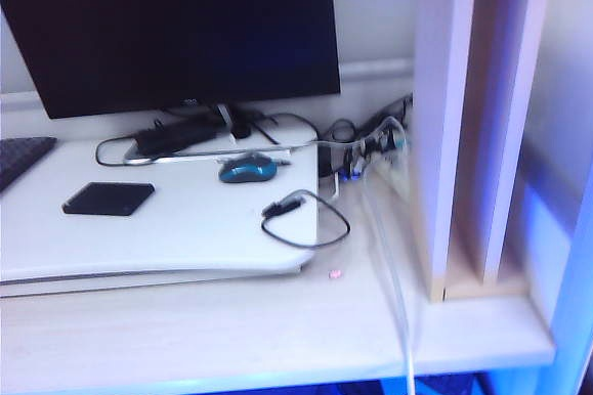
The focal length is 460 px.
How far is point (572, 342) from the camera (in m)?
0.490
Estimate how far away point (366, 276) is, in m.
0.630
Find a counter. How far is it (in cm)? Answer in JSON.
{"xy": [257, 339], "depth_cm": 55.2}
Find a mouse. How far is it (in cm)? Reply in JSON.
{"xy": [247, 169], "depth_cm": 75.0}
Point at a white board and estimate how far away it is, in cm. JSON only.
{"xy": [185, 240], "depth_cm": 63.5}
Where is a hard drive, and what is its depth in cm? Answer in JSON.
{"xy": [108, 198], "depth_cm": 74.6}
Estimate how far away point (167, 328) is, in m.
0.578
